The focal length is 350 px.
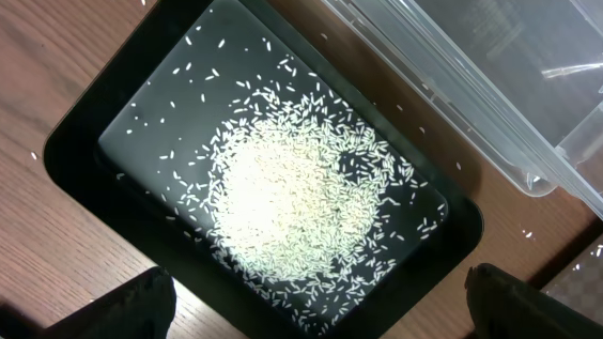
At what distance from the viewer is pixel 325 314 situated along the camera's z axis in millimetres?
303

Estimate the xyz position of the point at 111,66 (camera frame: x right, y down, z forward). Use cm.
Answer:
(-12.2, -6.6, 22.7)

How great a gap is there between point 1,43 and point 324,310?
32.9 cm

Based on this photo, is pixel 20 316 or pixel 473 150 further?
pixel 20 316

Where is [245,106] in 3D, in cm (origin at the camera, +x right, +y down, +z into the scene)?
(-4.2, -4.8, 26.6)

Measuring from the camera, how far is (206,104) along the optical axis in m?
0.267

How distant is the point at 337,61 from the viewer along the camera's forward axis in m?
0.259

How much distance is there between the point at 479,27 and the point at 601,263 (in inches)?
8.90

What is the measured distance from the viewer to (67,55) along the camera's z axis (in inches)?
10.50

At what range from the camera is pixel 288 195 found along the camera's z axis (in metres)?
0.280

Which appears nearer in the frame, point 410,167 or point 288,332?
point 410,167

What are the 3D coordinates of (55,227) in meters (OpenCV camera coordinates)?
(-0.204, 0.048, 0.297)

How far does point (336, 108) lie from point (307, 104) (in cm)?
2.2

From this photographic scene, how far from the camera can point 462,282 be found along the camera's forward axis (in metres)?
0.297

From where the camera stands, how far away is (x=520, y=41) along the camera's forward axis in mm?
249

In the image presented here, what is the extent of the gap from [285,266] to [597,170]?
0.873ft

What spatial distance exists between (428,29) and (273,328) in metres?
0.255

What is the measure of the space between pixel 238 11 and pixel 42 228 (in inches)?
9.47

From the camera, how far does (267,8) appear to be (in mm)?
234

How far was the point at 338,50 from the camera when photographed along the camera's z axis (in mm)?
258

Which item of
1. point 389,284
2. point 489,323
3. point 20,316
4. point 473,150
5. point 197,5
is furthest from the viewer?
point 20,316

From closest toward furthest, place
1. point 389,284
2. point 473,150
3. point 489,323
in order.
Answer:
point 489,323, point 473,150, point 389,284

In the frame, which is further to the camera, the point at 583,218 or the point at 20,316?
the point at 20,316
